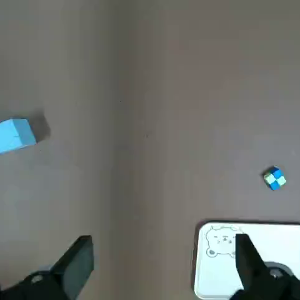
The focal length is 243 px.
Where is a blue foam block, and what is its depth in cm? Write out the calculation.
Pixel: (10, 135)
Edge pixels: (6, 120), (14, 149)
Apparent span = √((14 - 6)² + (149 - 120)²) = 30 px
Real span ≈ 6.4 cm
Distance = focal length × real span / apparent span = 243 × 6.4 / 30 = 51.8 cm
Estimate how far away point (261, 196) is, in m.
0.625
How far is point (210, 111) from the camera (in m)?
0.582
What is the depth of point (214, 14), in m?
0.549
